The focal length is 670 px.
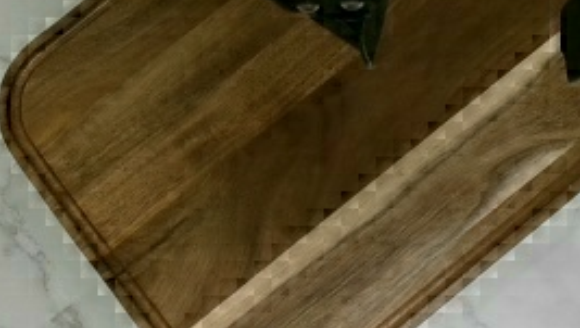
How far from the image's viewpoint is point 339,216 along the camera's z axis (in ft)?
1.417

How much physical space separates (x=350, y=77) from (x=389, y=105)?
0.033m

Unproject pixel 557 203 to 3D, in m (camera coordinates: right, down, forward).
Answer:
(0.172, 0.025, 0.420)

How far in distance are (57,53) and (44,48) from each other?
1.3 centimetres

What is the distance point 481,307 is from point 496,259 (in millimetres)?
35

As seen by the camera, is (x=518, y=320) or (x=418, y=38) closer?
(x=518, y=320)

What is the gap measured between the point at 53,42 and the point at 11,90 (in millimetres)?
44

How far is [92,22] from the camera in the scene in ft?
1.591

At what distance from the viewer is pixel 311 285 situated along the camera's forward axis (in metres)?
0.426

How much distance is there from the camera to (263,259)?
43.2 cm

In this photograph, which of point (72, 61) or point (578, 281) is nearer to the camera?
point (578, 281)

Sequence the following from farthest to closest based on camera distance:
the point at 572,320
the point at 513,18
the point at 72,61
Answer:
the point at 72,61 > the point at 513,18 > the point at 572,320

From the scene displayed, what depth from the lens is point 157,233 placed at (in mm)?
445

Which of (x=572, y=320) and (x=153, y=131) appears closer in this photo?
(x=572, y=320)

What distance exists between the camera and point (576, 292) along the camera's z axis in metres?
0.419

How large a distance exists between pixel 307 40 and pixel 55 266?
0.228m

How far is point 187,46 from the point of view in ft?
1.541

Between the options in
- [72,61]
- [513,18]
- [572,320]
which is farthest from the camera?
[72,61]

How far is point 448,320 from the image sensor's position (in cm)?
42.5

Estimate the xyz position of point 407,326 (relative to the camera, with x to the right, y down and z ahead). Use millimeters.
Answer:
(74, 103, 415)

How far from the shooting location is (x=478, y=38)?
0.446m

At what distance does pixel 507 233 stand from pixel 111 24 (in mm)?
304

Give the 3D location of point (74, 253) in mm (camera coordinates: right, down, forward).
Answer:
(-144, 60, 463)
